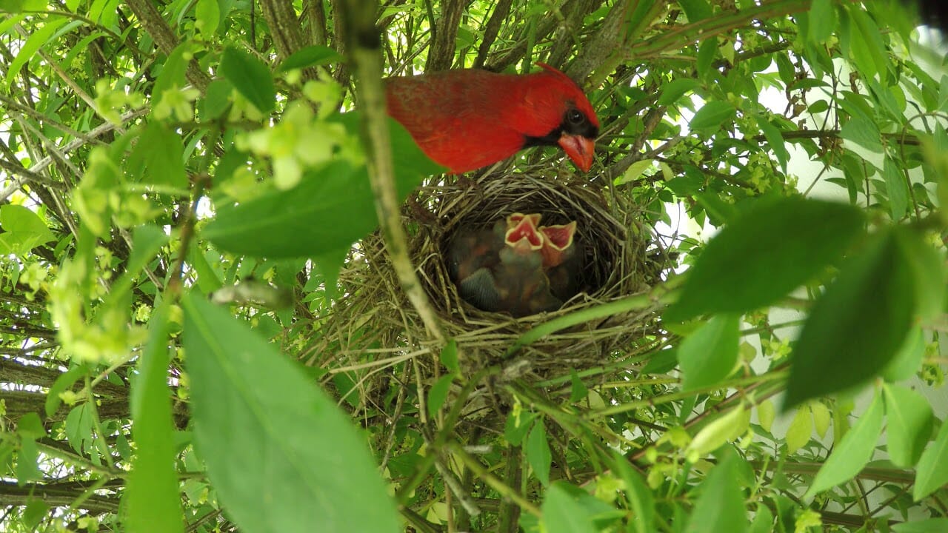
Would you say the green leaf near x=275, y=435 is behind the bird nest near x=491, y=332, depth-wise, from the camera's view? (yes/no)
No
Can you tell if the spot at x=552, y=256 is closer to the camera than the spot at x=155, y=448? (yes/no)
No
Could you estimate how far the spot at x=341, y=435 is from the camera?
Around 17.2 cm.
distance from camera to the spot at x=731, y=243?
It's 16.0 cm away.
